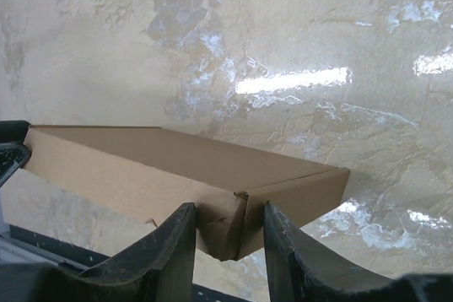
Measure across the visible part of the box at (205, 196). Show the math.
True span ≈ 20.0 cm
Endpoints: (30, 159), (312, 220)
Span in pixels = √((312 − 30)² + (220 − 159)²) = 289 px
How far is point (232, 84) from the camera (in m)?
0.29
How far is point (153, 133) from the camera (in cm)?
29.2
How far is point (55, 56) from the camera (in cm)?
46.3
